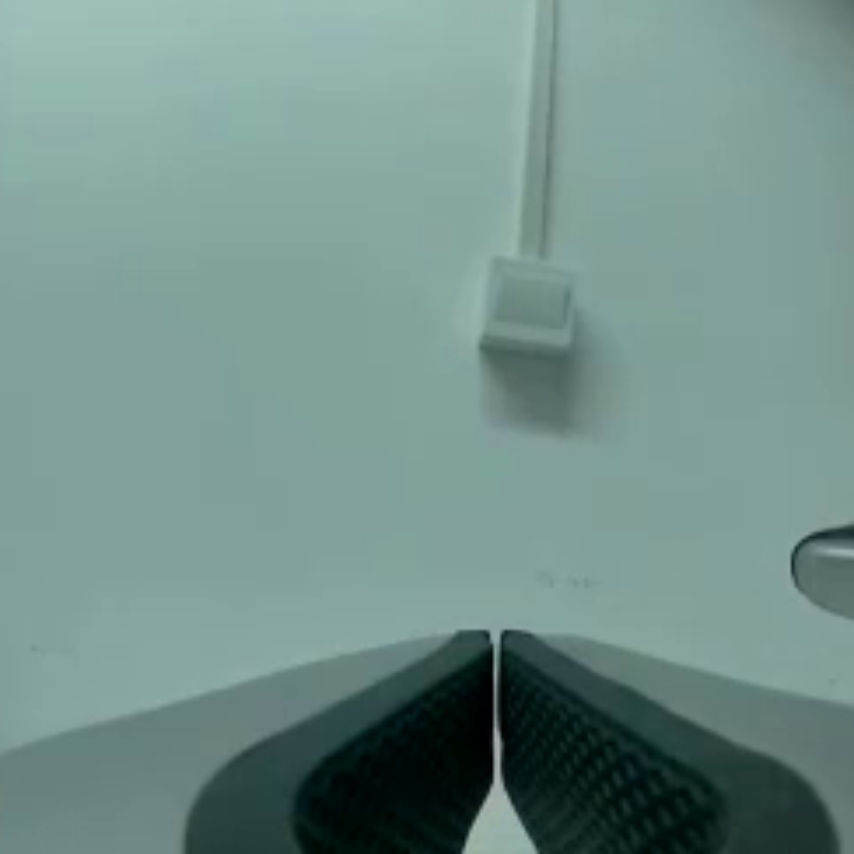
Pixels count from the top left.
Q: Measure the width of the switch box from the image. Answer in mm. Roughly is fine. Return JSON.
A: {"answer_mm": 91}
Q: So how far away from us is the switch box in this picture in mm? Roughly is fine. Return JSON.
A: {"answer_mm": 493}
